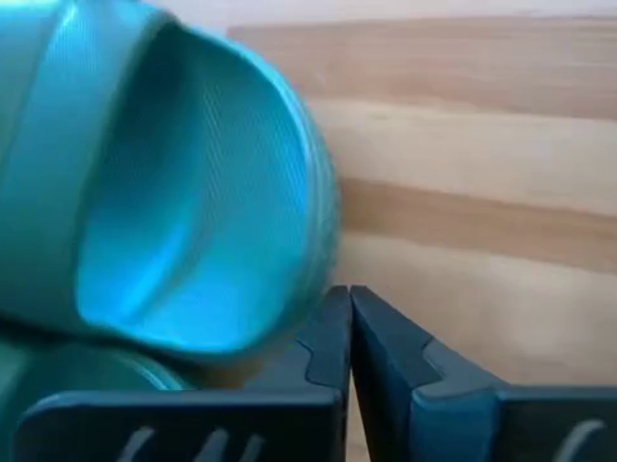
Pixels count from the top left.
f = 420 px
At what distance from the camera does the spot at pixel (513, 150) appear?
0.124 m
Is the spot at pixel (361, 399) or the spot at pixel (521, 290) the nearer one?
the spot at pixel (361, 399)
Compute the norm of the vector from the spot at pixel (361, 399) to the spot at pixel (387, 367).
0.022 m
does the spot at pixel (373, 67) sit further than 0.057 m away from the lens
yes
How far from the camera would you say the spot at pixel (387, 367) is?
0.069 m
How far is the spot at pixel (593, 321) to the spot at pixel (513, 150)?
0.053 m
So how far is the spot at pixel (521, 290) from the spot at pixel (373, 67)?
0.085 m
